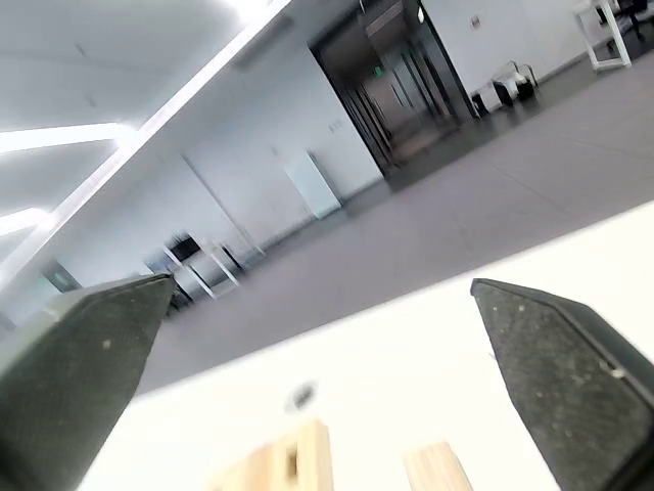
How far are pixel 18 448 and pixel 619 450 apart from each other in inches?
3.66

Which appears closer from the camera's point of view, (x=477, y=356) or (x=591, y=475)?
(x=591, y=475)

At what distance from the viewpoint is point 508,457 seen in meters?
0.215

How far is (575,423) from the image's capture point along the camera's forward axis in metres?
0.056

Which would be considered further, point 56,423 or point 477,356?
point 477,356

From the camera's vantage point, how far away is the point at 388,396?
324mm

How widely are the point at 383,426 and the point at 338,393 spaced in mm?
86

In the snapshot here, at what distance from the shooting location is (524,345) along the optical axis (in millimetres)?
70

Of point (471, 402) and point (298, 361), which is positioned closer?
point (471, 402)

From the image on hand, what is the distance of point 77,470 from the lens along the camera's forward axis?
0.058m

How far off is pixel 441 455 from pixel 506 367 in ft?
0.650

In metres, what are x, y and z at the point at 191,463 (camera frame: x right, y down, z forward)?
(-0.184, 0.274, 0.424)

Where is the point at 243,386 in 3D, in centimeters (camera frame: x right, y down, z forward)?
(-14.0, 20.8, 52.7)

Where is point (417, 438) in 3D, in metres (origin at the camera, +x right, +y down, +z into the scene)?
(0.078, 0.149, 0.265)

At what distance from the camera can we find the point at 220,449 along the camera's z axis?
1.355 ft

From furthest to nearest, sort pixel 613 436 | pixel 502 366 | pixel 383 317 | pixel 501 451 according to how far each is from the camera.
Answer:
pixel 383 317 > pixel 501 451 > pixel 502 366 > pixel 613 436

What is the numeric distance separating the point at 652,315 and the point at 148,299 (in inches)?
13.36

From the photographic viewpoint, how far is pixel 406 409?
29.7 cm

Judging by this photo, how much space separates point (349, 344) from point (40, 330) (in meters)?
0.415

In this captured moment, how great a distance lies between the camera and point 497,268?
40.0 cm

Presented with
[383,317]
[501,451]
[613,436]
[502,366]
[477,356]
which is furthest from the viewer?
[383,317]

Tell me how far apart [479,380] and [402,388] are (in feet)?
0.255

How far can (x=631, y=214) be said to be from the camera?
0.345 meters
